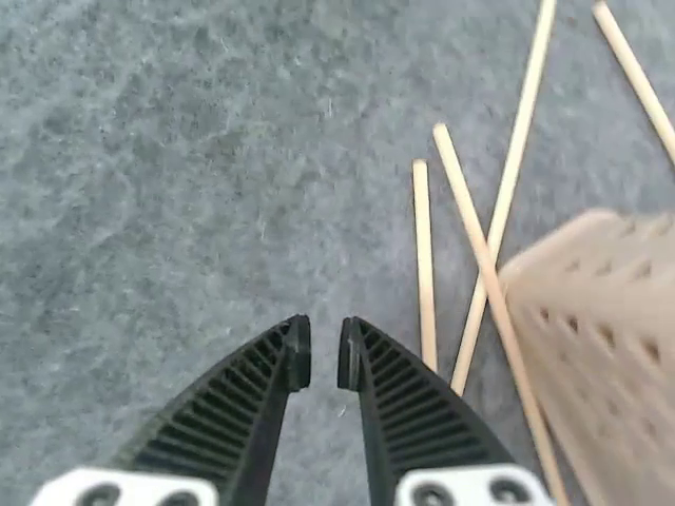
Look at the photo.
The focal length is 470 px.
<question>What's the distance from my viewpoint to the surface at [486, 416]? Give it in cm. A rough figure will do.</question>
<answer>approximately 20 cm</answer>
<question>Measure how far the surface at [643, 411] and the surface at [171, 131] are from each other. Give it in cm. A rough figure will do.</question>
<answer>approximately 18 cm</answer>
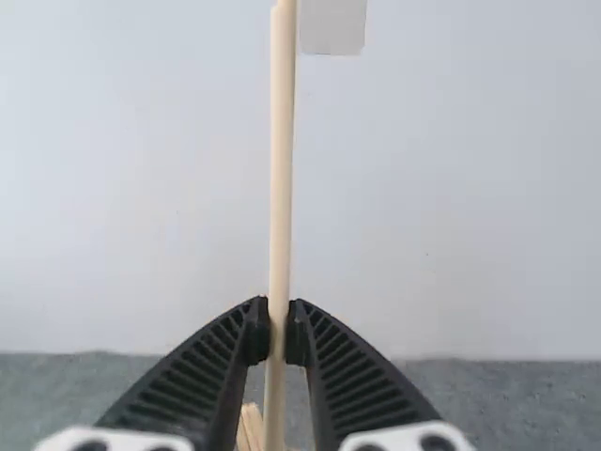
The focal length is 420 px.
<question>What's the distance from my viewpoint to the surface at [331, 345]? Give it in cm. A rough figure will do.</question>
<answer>approximately 10 cm</answer>
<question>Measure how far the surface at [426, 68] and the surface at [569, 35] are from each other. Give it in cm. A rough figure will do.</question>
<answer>approximately 12 cm</answer>
